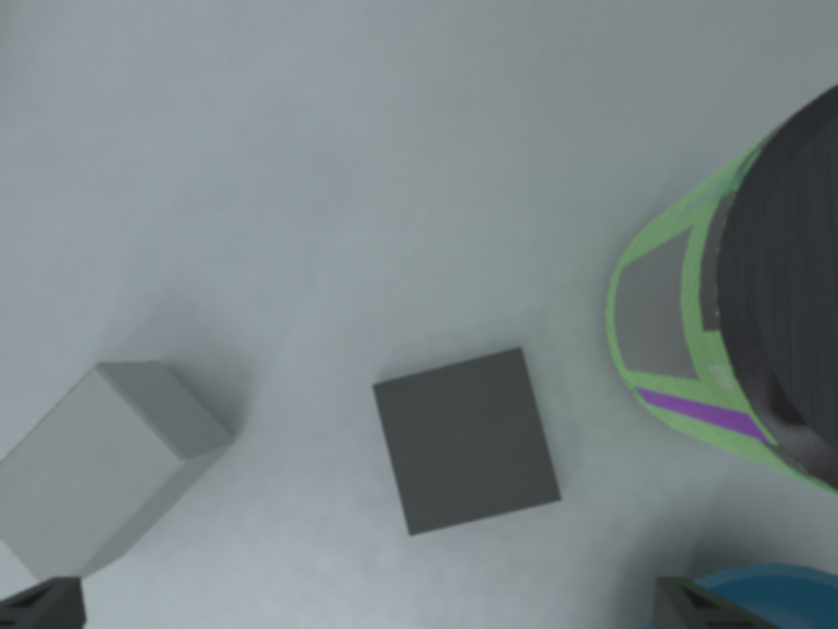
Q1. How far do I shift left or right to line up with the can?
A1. 0.057m to the right.

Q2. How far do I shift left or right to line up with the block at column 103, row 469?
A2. 0.078m to the left.

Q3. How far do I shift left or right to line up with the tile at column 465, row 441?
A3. 0.019m to the right.

